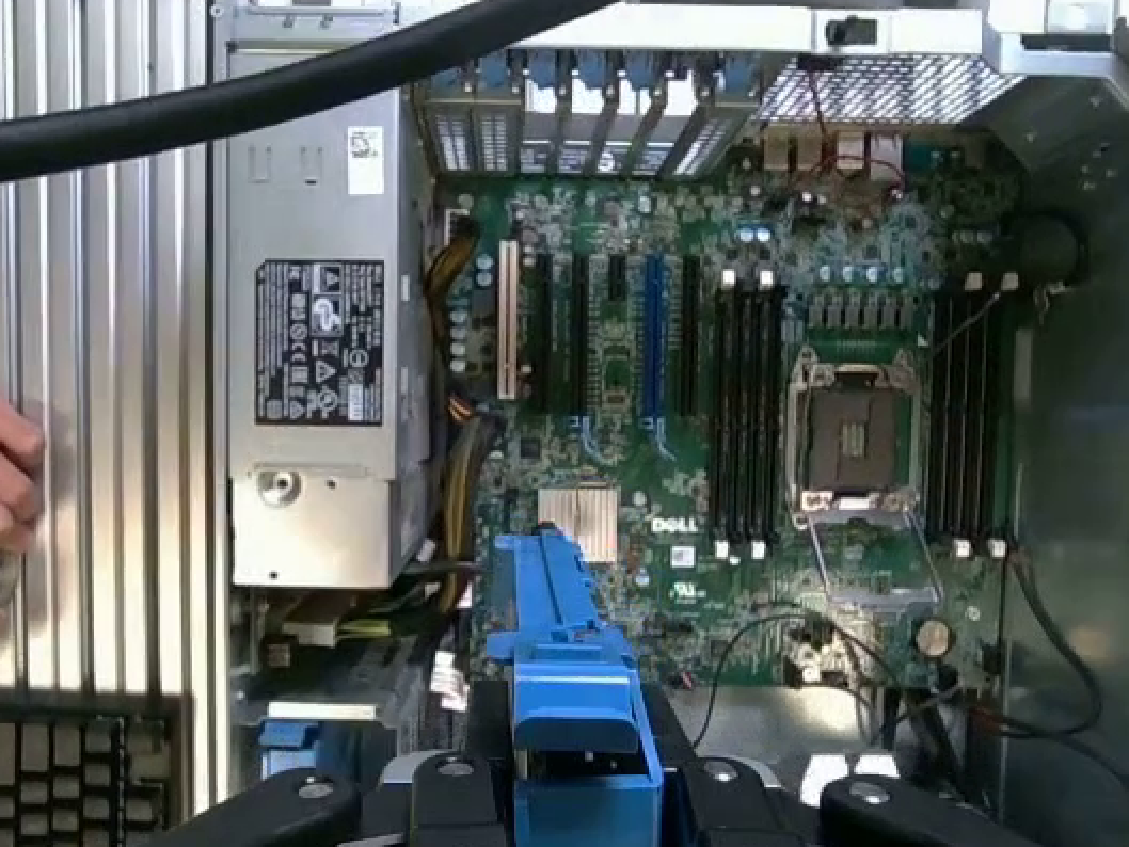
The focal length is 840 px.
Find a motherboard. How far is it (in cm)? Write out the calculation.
Position in the image: (718, 444)
Opposite edges: (729, 163), (733, 682)
Apparent span = √((733 - 729)² + (682 - 163)²) = 519 px
Actual span ≈ 29.7 cm
Depth = focal length × actual span / apparent span = 840 × 29.7 / 519 = 48.1 cm
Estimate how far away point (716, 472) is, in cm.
47.8
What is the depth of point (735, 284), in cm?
46.7
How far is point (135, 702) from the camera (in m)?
0.509
